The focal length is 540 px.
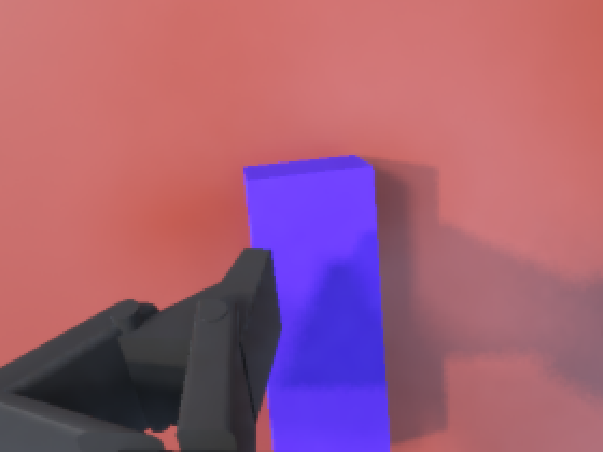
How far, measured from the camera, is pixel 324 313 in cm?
14.9

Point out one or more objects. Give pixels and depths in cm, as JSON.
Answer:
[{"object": "block", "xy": [324, 304], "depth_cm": 14.8}]

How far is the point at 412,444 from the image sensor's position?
18.8 cm

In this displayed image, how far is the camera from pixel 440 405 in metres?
0.186

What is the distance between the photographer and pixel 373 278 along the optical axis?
5.83 inches

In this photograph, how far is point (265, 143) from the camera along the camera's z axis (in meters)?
0.153
